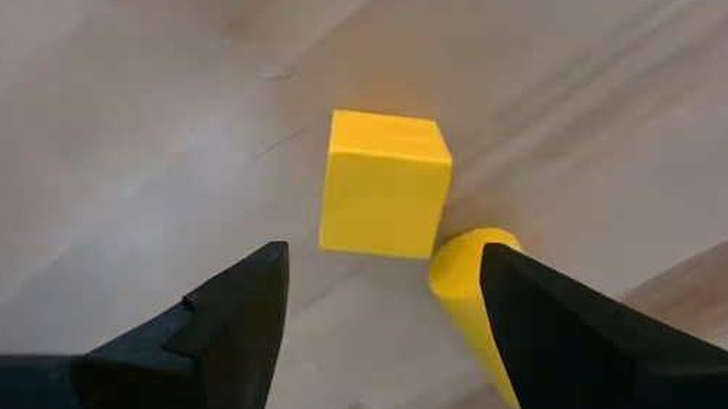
### In 3D, how far are the fingertips from the yellow cube at (384, 187)?
2 cm

